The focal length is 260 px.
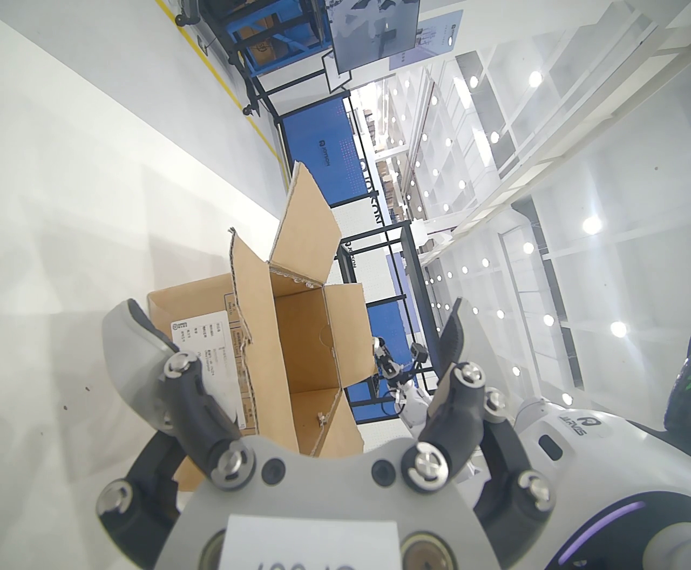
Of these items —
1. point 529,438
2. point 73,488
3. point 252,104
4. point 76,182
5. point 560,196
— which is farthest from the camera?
point 560,196

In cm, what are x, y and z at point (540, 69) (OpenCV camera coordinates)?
(294.8, -307.9, 328.3)

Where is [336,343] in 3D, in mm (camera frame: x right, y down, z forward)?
(14, 117, 569)

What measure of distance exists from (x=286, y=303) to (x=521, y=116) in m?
5.219

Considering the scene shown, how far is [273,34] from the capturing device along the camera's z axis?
2277mm

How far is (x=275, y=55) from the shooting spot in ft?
8.877

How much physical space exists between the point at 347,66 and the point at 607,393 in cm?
592.4

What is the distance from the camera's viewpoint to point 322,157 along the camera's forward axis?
3.571 meters

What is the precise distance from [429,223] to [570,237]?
2.401 m

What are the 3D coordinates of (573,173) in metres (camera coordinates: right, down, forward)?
(3.691, -1.766, 3.675)

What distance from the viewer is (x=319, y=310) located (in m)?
0.571

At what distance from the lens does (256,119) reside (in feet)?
9.385

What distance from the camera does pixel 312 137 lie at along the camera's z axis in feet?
11.792

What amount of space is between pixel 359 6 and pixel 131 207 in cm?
280.0

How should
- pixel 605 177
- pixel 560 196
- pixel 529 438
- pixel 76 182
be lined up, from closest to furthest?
pixel 76 182 < pixel 529 438 < pixel 605 177 < pixel 560 196

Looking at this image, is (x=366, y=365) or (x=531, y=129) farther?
(x=531, y=129)

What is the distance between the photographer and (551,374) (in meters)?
4.518

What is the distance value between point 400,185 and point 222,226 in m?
5.825

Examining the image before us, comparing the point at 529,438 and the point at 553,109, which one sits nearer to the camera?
the point at 529,438

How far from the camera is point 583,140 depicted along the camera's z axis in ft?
11.061

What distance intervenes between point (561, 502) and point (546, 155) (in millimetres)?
4796

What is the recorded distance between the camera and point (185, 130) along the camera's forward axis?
151.6 centimetres

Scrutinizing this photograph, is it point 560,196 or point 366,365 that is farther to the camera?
point 560,196
